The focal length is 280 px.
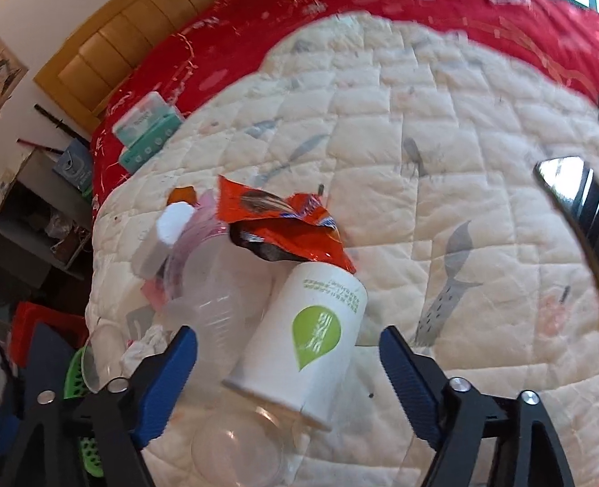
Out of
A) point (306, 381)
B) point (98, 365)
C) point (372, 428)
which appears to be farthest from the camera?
point (98, 365)

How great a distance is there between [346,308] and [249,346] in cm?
5.4

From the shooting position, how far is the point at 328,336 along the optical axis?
125mm

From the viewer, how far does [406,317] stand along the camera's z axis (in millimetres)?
166

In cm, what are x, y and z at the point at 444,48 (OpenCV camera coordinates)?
(23.6, -31.6, 31.8)

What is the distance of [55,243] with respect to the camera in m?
1.22

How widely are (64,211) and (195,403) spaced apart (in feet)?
5.05

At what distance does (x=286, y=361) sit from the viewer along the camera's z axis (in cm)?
11.3

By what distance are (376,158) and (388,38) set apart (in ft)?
1.14

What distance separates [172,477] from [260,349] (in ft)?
0.56

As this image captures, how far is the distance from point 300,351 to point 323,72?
0.43 m

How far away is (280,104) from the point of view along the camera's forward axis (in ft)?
1.20

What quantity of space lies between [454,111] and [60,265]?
192.5cm

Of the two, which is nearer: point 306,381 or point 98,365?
point 306,381

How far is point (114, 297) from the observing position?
0.910 ft

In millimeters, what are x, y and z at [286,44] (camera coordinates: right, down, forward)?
(-21, -412, 465)

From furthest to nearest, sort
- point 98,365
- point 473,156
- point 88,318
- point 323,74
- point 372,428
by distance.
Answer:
point 323,74 > point 88,318 > point 98,365 > point 473,156 > point 372,428

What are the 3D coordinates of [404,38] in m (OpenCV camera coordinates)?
(0.195, -0.375, 0.376)

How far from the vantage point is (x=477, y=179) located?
0.19 m

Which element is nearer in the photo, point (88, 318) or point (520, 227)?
point (520, 227)

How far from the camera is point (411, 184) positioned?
21.9cm

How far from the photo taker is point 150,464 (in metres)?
0.16

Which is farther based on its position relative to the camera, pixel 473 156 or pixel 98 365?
pixel 98 365
